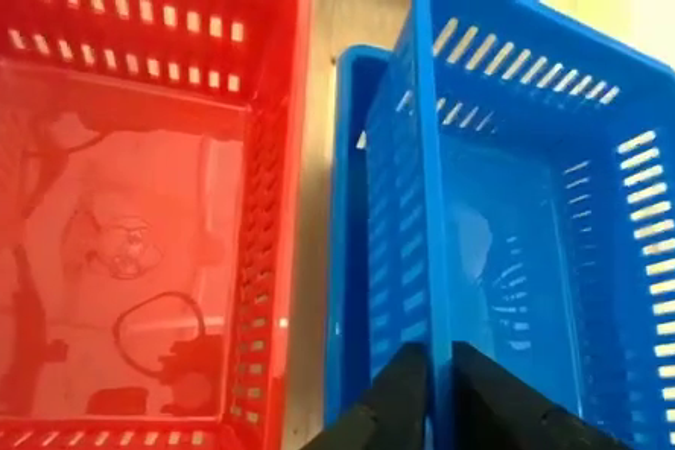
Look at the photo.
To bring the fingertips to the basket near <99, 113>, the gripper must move eleven centimetres to the left, five centimetres up and nine centimetres forward.
